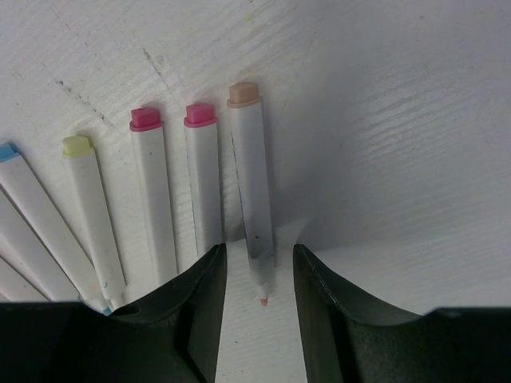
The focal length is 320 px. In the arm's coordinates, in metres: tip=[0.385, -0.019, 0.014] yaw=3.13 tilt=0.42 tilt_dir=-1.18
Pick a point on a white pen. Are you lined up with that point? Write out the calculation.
White pen: at (78, 153)
Spot straight below the gripper: (258, 234)
Offset right in the picture: about -0.080 m
Offset up in the picture: about 0.038 m
Picture right, in the arm's axes = (cos(yaw), sin(yaw)) = (cos(3.13), sin(3.13)) = (-1.000, 0.012)
Picture up, in the arm's axes = (-sin(yaw), cos(yaw)) = (-0.012, -1.000)
Move = offset right * picture right + offset up * picture up = -0.080 * (-1.000, 0.012) + 0.038 * (-0.012, -1.000) = (0.080, -0.039) m
Target = tip + move = (0.385, -0.019) + (0.080, -0.039) = (0.465, -0.058) m
Length of the move = sqrt(0.080^2 + (-0.039)^2) = 0.089 m
Lined up (within 0.02 m)? 0.089 >= 0.02, so no
